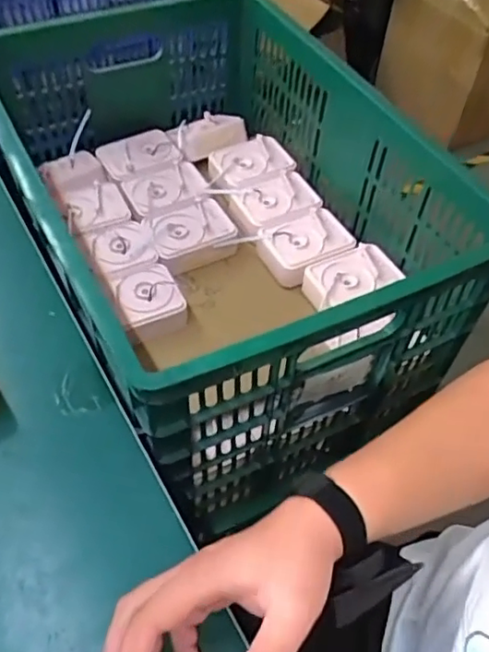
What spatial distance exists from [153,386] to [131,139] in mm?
631

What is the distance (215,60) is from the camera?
3.255ft

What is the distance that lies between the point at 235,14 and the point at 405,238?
47.5 cm

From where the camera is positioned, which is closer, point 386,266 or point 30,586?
point 30,586

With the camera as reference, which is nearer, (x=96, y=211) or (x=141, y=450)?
(x=141, y=450)

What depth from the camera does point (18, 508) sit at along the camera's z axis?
49.0cm

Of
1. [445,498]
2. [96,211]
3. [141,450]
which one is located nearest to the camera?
[445,498]

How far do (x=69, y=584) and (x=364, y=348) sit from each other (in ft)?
1.21

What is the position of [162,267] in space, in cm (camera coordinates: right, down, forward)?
(-11.4, -8.1, 82.7)

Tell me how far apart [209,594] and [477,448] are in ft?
0.77

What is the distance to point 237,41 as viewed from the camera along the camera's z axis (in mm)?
1029

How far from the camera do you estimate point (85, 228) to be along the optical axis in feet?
2.85

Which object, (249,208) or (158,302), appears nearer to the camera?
(158,302)

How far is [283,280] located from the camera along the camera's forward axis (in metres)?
0.86

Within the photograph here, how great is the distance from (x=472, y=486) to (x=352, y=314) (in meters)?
0.18

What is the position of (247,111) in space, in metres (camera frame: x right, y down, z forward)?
(0.006, -0.415, 1.158)

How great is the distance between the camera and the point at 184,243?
85.6 centimetres

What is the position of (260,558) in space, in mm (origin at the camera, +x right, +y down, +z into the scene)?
(11, 152, 375)

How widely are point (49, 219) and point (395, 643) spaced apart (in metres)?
0.54

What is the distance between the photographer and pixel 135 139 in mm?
997

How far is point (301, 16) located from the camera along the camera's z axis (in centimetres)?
215.6

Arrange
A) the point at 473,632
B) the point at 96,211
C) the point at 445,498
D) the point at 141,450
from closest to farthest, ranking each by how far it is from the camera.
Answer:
the point at 473,632
the point at 445,498
the point at 141,450
the point at 96,211

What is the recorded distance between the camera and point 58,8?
114.3 centimetres
